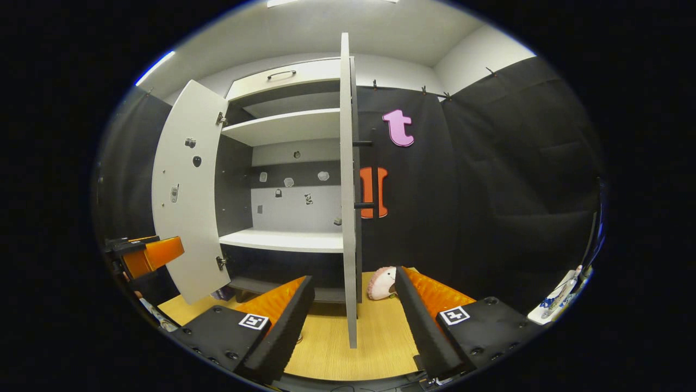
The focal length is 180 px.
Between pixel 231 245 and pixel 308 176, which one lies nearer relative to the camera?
pixel 231 245

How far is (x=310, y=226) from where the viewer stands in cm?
79.3

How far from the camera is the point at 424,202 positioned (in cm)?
99.5

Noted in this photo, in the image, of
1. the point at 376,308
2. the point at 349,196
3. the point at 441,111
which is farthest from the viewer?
the point at 441,111

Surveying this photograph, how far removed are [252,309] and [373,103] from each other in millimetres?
1259

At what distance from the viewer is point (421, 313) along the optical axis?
0.072 meters

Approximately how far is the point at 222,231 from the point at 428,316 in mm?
720

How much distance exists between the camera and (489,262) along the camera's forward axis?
70.6 cm

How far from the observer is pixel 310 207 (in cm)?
79.3

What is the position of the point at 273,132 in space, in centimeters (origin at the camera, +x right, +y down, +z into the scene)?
(-31.2, -31.9, 62.4)

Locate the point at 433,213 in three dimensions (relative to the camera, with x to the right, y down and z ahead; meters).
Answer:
(0.527, 0.094, 0.990)

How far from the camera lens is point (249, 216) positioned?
2.479 ft

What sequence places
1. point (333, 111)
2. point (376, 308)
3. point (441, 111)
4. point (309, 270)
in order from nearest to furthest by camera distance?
point (333, 111), point (376, 308), point (309, 270), point (441, 111)

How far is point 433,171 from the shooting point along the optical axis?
99.5 centimetres

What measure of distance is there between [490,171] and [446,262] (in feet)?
2.363

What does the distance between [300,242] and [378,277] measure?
15.42 inches

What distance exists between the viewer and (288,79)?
19.03 inches

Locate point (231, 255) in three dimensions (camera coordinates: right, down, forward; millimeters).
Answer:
(-488, 260, 576)

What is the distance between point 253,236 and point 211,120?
529mm

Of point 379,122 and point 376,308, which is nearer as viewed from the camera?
point 376,308

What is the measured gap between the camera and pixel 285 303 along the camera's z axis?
3.63 inches

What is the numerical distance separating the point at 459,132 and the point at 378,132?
57.5 centimetres

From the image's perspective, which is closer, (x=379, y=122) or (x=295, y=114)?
(x=295, y=114)
